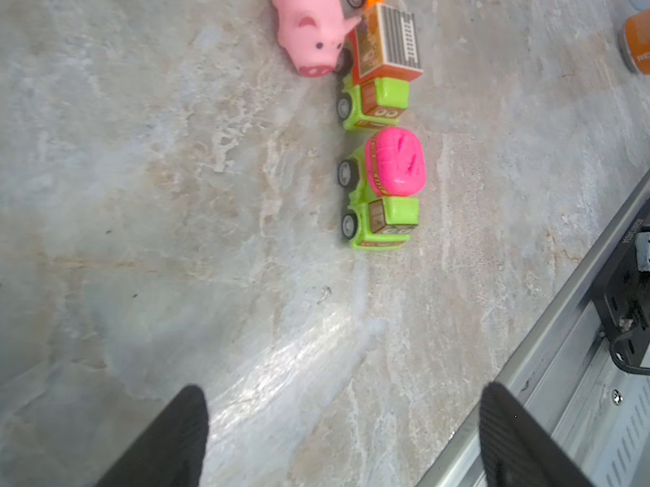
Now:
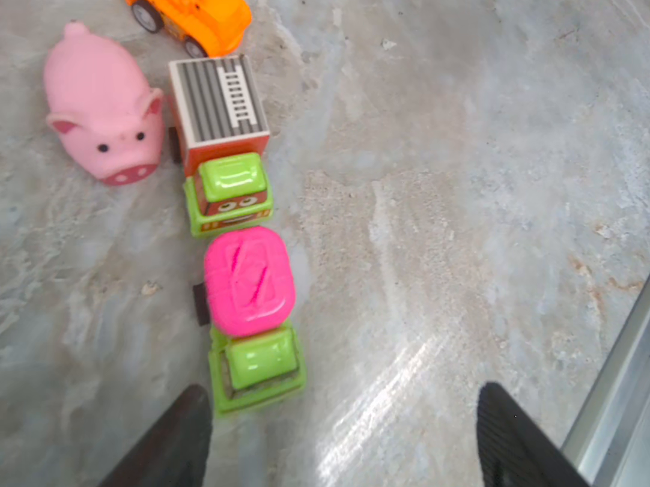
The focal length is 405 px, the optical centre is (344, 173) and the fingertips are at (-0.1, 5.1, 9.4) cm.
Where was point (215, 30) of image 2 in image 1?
out of view
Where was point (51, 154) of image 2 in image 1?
[261, 37]
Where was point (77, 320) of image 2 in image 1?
[271, 158]
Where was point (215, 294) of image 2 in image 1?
[386, 162]
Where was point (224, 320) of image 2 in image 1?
[390, 179]
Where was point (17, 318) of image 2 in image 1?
[238, 143]
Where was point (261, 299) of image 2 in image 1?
[414, 172]
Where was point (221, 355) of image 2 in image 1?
[373, 203]
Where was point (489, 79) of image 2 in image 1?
[517, 89]
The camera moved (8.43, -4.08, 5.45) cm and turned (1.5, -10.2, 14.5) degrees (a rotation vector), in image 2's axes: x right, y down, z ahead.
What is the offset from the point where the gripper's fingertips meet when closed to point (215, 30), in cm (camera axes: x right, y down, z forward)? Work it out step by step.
In image 1: out of view, so can't triangulate
Depth by eye ~ 16.0 cm
Right of the camera ~ -5.1 cm
Down from the camera ~ -5.3 cm
Offset = (right, down, depth) - fingertips = (-5.1, -5.3, 16.0) - (-0.1, 5.1, 9.4) = (-5.0, -10.4, 6.6) cm
If I closed now, would that point be between the fingertips? no
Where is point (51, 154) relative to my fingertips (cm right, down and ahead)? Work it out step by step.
In image 1: (261, 37)
Lens distortion: small
With the camera's turn undone = (261, 37) rotated by (-1.5, 10.2, -14.5) degrees = (305, 67)
Disparity in x = 305 - 51 = 254 px
Pixels from centre = 305 - 344 = -39 px
Depth = (focal length * move right - pixels from centre * move ahead) / disparity = (405 * 8.43 - (-39) * 5.45) / 254 = (3414.15 - (-212.55)) / 254 = 3626.7 / 254 = 14.3 cm
Right of the camera = (x - centre x) * depth / focal length = (51 - 344) * 14.3 / 405 = -10.3 cm
Down from the camera = (y - centre y) * depth / focal length = (154 - 173) * 14.3 / 405 = -0.7 cm
Offset = (right, down, depth) - fingertips = (-10.3, -0.7, 14.3) - (-0.1, 5.1, 9.4) = (-10.2, -5.8, 4.9) cm
If I closed now, would that point be between the fingertips? no
